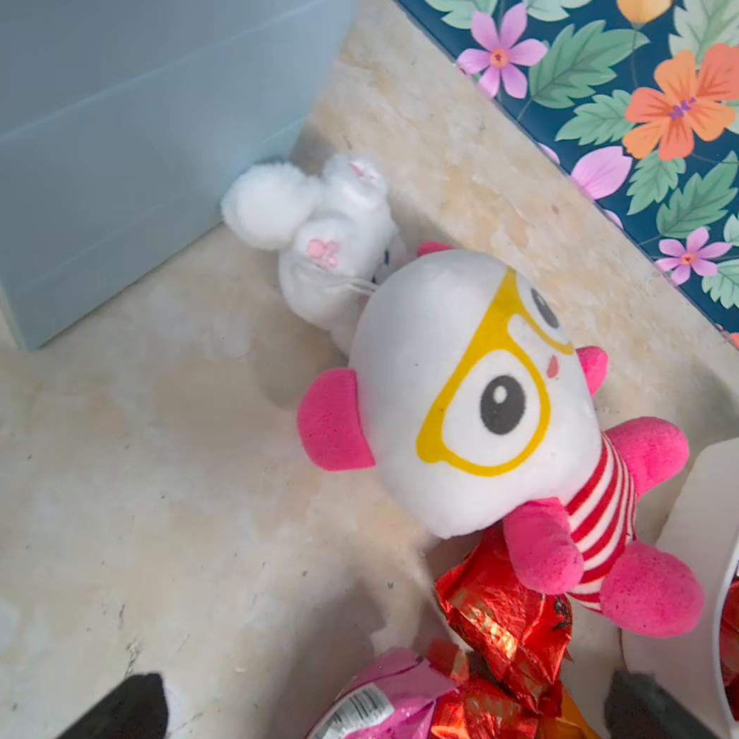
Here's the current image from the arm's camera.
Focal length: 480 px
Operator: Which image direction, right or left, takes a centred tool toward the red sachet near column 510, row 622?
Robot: right
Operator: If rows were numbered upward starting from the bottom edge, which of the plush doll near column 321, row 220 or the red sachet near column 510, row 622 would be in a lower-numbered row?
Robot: the red sachet
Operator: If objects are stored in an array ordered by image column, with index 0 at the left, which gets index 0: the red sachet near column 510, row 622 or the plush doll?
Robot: the plush doll
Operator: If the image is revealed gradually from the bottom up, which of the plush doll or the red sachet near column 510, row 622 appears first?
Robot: the red sachet
